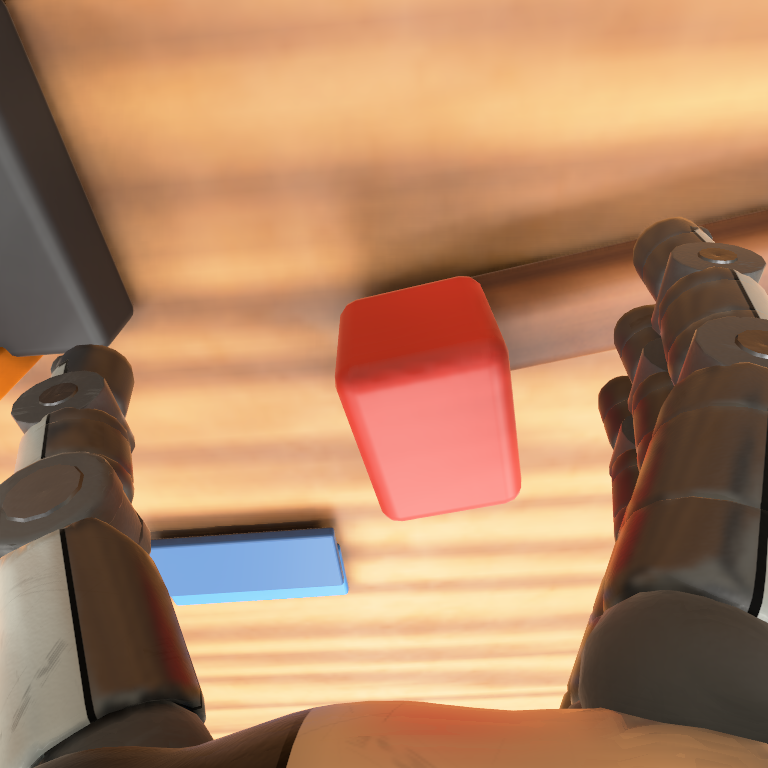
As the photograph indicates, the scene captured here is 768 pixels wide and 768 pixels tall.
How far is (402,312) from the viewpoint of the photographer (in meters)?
0.168

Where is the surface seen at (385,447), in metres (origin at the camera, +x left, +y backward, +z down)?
(0.000, -0.162, 0.021)

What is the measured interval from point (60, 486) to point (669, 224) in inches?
5.35

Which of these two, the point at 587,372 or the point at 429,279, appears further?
the point at 587,372

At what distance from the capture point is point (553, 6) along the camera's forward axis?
16.5 centimetres

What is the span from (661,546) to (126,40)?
212mm

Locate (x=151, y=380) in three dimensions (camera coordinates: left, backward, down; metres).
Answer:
(0.119, -0.252, -0.002)

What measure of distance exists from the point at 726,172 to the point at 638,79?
56 mm

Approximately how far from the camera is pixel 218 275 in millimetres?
219

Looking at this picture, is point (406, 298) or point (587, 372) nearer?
point (406, 298)

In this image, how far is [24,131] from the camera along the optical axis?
0.161m

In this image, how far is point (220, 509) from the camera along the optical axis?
1.029 ft

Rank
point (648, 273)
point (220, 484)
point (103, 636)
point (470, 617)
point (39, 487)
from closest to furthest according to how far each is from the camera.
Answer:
point (103, 636)
point (39, 487)
point (648, 273)
point (220, 484)
point (470, 617)

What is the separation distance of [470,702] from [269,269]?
494 millimetres

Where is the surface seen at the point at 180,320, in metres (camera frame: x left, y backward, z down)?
(0.096, -0.232, -0.030)

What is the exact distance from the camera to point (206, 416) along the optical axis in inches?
10.53

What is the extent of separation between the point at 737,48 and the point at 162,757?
0.807 feet

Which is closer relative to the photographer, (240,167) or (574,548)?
(240,167)

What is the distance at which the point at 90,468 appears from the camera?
0.090 meters

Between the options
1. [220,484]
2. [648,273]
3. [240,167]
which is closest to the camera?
[648,273]

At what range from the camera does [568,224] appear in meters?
0.210

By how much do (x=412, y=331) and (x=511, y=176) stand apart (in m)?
0.089

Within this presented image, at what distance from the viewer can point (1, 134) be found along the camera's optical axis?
154mm
